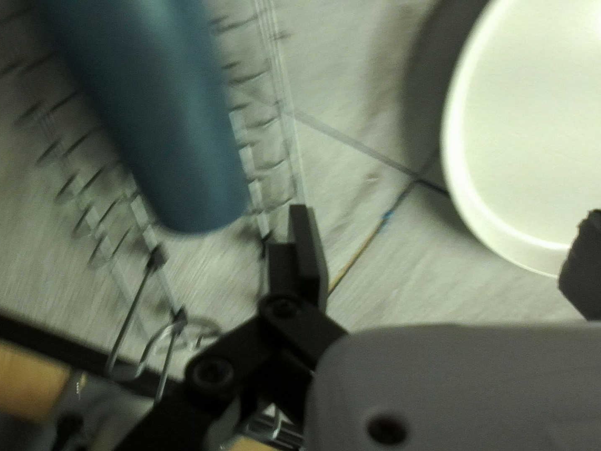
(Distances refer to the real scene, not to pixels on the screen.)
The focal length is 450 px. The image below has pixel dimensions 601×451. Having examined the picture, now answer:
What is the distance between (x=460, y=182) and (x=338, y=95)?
0.106 metres

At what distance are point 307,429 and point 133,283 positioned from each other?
1.075 feet

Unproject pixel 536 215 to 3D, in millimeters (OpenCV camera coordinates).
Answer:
(172, -8, 347)

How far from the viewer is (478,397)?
7.1 centimetres

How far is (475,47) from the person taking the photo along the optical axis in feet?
0.880

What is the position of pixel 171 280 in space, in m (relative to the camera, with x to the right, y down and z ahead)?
(-0.108, 0.046, 0.368)

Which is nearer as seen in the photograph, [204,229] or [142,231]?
[204,229]

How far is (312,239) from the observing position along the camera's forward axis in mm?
124

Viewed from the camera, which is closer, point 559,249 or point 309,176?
point 309,176

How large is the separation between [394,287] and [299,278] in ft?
0.929

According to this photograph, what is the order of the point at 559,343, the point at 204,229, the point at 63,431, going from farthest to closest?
the point at 63,431 > the point at 204,229 > the point at 559,343

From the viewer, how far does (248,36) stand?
0.269 meters

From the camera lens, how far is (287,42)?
273mm

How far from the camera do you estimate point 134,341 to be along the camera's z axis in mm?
408

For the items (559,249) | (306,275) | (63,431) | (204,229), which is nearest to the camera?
(306,275)

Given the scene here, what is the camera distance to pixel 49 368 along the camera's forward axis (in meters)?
0.422

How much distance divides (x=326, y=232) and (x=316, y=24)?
15.0 cm

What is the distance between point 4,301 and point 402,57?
1.242ft

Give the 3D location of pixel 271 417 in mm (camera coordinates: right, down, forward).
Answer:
(-31, 199, 467)

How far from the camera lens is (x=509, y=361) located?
0.077m

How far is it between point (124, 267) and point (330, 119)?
20.4cm

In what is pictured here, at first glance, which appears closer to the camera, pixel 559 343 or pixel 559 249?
pixel 559 343

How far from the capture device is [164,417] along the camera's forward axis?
0.087m
